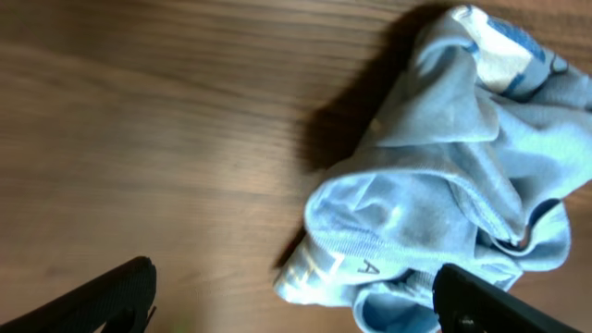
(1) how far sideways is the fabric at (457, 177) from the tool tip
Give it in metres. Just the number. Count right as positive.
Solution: 0.072
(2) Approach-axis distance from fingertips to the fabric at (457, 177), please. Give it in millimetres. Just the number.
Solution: 46
